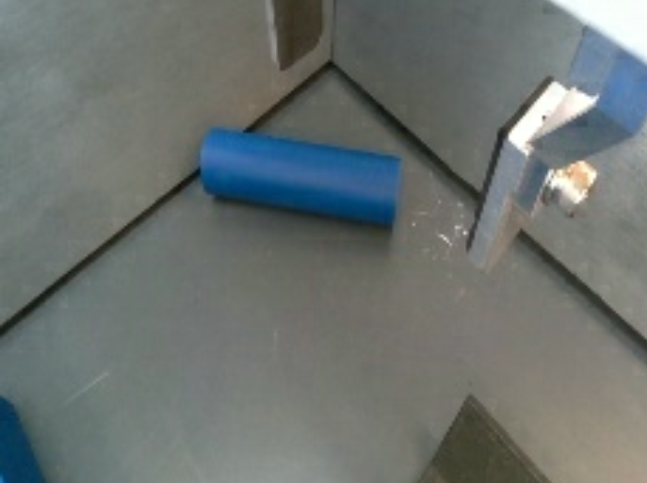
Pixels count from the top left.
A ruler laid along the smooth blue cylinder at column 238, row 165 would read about 15 cm.
